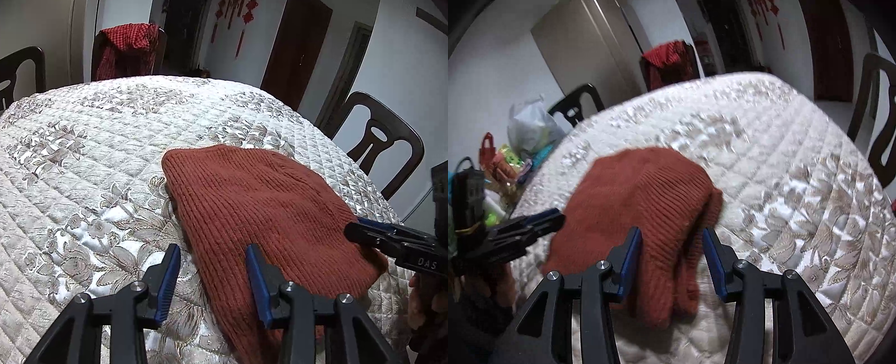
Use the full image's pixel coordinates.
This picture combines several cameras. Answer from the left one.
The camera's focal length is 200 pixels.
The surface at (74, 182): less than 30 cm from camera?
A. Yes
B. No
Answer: A
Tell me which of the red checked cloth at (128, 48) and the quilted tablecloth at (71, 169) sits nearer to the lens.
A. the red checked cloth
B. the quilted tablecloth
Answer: B
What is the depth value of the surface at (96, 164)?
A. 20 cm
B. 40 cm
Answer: A
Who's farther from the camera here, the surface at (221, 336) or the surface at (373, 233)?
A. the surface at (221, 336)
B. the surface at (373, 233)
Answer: B
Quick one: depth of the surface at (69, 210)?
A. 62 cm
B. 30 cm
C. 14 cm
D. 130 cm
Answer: C
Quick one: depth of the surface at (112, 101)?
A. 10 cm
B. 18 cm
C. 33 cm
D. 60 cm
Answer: C
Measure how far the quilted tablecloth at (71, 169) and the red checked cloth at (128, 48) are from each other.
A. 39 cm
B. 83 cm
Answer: B
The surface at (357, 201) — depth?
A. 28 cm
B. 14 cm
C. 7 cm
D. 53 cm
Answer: A
